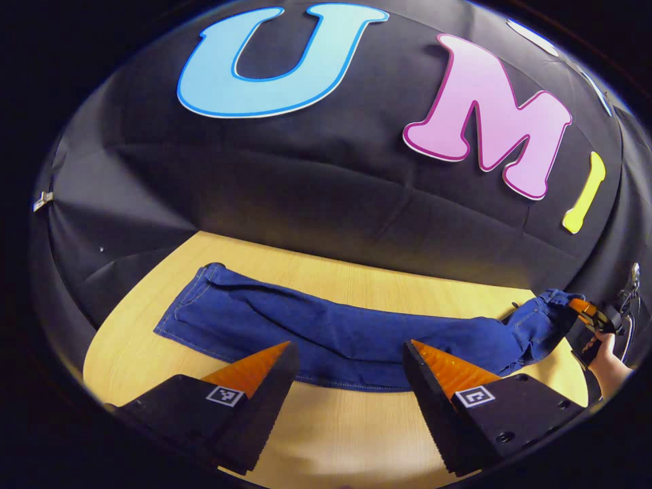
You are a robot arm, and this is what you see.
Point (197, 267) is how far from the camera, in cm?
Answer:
Roughly 43.3 centimetres from the viewpoint.
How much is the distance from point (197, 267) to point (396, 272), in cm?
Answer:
Close to 49.0 centimetres.
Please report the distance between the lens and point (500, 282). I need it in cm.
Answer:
Point (500, 282) sits about 51.8 centimetres away.
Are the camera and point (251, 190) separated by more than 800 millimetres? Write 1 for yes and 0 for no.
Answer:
0
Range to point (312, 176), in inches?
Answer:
Roughly 14.0 inches.
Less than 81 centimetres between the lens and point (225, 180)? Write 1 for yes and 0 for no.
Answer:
1
